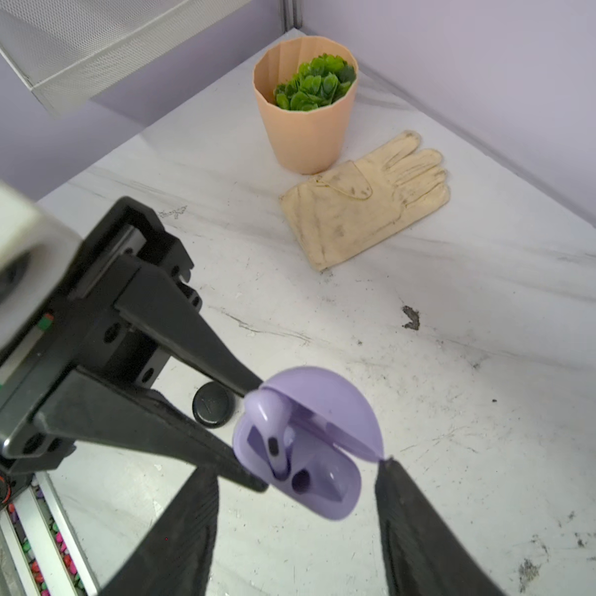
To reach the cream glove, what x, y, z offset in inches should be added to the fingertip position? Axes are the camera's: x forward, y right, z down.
(15.4, 2.9, -6.2)

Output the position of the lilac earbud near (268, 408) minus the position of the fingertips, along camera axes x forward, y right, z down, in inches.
(0.7, -0.3, -0.5)

